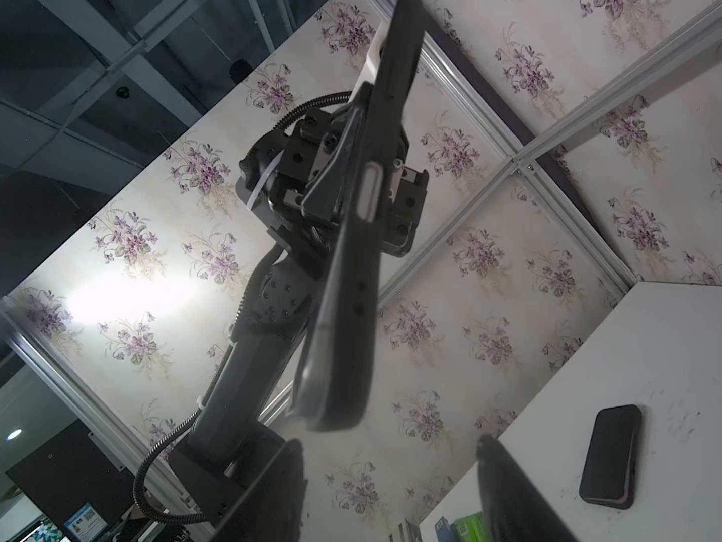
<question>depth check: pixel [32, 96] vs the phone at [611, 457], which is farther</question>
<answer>Pixel [32, 96]</answer>
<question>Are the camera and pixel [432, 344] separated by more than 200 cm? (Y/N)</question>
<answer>N</answer>
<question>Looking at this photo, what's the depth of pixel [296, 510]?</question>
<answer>9.2 cm</answer>
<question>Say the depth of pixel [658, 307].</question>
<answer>62.8 cm</answer>
